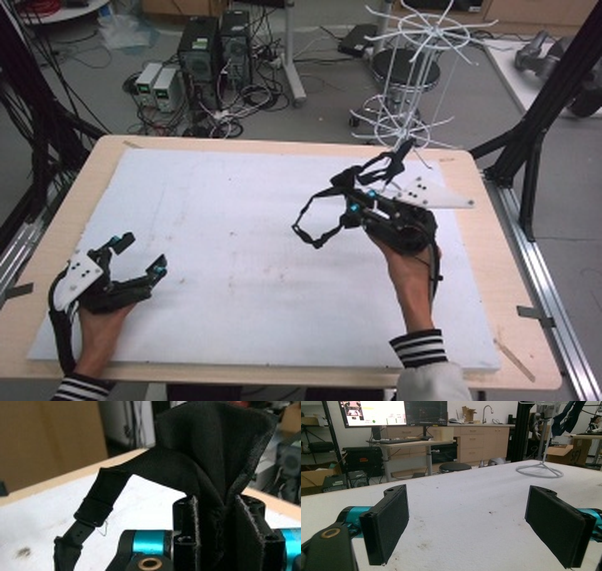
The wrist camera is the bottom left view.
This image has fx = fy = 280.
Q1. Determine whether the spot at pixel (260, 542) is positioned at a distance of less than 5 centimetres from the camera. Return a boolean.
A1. False

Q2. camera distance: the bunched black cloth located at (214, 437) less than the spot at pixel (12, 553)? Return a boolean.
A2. True

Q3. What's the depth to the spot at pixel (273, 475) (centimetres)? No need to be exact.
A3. I'd say 164 centimetres.

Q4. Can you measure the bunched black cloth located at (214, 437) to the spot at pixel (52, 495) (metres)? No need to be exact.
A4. The distance is about 0.53 metres.

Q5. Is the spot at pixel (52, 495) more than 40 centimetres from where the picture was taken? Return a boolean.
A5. True

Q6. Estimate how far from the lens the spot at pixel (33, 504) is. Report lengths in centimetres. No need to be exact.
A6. Depth: 56 centimetres.

